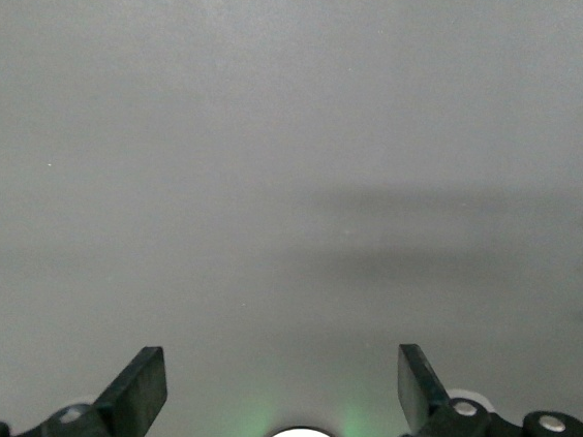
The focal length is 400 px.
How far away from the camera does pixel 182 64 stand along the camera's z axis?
487mm

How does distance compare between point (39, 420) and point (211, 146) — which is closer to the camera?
point (211, 146)

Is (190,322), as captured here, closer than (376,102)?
No

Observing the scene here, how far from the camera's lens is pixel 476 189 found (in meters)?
0.514

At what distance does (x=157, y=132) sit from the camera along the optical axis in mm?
514

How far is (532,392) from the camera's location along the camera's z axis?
0.608 metres

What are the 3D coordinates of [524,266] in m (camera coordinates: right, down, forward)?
(0.326, 0.066, 0.544)

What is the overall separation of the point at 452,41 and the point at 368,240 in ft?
0.869

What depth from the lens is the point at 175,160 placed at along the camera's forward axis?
1.719 feet

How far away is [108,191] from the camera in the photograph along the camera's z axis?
1.777 feet

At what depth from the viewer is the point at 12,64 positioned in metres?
0.498

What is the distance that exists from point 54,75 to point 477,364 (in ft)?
2.312

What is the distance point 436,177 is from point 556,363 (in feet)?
1.178

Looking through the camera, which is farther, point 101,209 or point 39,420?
point 39,420

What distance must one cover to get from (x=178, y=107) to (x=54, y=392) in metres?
0.503

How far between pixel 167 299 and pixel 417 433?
0.545m

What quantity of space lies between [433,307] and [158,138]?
44.3 cm

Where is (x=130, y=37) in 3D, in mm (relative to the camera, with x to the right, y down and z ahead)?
(-190, -214, 480)

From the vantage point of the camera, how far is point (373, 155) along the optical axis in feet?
1.665

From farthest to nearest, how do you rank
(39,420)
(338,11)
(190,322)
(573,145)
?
1. (39,420)
2. (190,322)
3. (573,145)
4. (338,11)

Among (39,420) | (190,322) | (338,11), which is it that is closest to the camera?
(338,11)

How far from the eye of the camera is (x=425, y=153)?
1.651 feet

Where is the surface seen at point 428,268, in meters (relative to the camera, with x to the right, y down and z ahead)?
(0.192, 0.069, 0.552)
